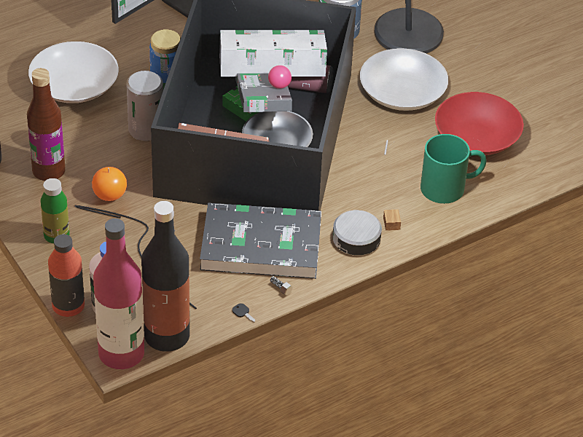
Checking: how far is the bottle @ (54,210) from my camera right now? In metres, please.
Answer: 3.10 m
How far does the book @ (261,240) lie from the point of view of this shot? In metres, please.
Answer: 3.14 m
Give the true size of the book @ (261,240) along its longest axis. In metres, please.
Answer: 0.20 m
